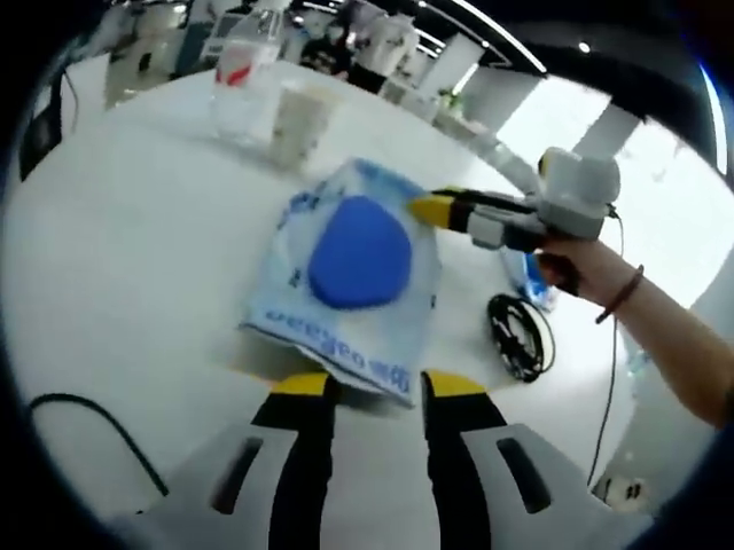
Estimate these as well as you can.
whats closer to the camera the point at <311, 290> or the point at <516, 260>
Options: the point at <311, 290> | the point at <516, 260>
the point at <311, 290>
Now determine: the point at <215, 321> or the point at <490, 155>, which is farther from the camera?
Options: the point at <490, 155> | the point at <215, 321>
the point at <490, 155>
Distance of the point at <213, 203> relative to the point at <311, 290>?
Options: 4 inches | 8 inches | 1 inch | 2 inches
4 inches
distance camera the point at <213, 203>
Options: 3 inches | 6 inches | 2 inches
6 inches
